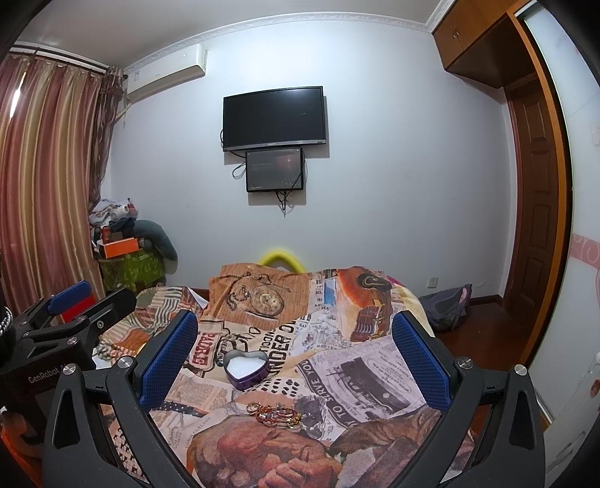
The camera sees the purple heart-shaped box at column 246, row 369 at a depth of 1.4 feet.
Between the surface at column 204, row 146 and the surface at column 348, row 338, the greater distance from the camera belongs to the surface at column 204, row 146.
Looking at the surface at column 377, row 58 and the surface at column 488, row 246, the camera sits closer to the surface at column 377, row 58.
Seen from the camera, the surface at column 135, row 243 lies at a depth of 4.7 feet.
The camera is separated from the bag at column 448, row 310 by 4.3 feet.
